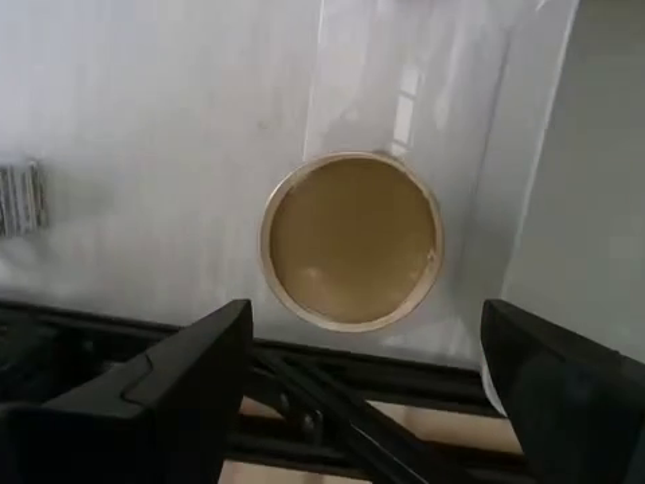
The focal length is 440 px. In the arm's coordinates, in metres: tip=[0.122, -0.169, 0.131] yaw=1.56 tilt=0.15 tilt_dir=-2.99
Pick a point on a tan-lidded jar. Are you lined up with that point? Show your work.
Tan-lidded jar: at (351, 227)
Going straight down, the gripper lands at: (365, 279)
Offset right in the image ~ -0.005 m
Offset up in the image ~ 0.018 m
Image right, in the arm's axes = (cos(yaw), sin(yaw)) = (cos(1.56), sin(1.56)) = (0.011, 1.000)
Image up, in the arm's axes = (-sin(yaw), cos(yaw)) = (-1.000, 0.011)
Move = offset right * image right + offset up * image up = -0.005 * (0.011, 1.000) + 0.018 * (-1.000, 0.011) = (-0.018, -0.005) m
Target = tip + move = (0.122, -0.169) + (-0.018, -0.005) = (0.104, -0.174) m
Length of the move = sqrt((-0.018)**2 + (-0.005)**2) = 0.019 m
Lined up (within 0.02 m)? 0.019 < 0.02, so yes
